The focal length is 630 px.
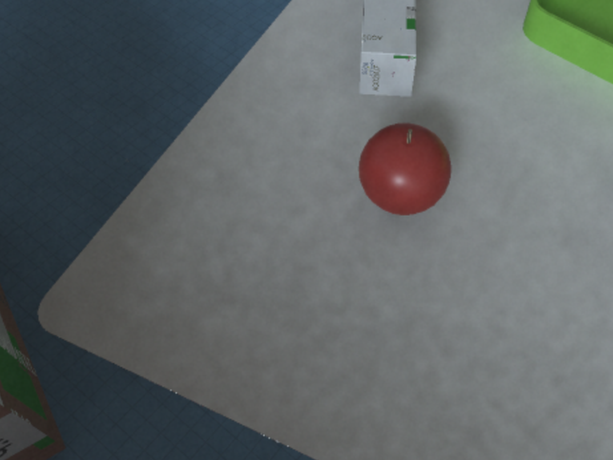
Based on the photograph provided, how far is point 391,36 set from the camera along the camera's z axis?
1.456 feet

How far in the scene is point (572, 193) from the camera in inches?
16.34

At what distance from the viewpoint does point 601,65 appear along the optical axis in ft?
1.522

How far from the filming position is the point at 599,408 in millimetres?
338

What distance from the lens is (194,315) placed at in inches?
15.06

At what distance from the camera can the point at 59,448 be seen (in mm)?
344

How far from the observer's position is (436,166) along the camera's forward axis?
0.373 metres

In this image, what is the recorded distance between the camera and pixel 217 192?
42.9 cm

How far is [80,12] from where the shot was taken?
53.2cm
